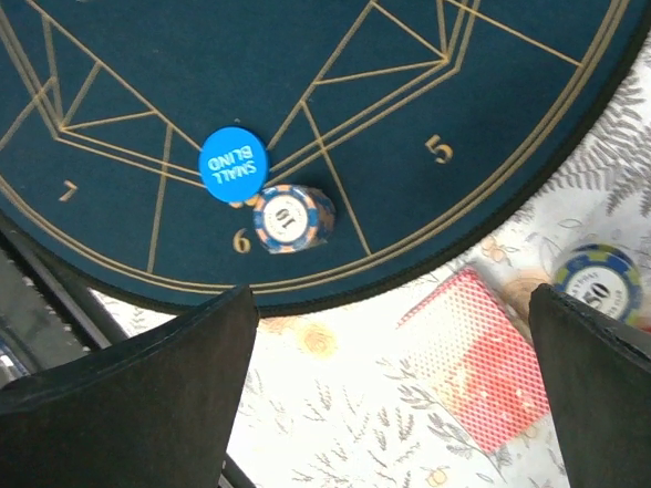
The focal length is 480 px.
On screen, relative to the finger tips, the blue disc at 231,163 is higher.
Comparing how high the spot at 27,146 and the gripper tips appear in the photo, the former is higher.
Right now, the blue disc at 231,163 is 0.212 m from the gripper tips.
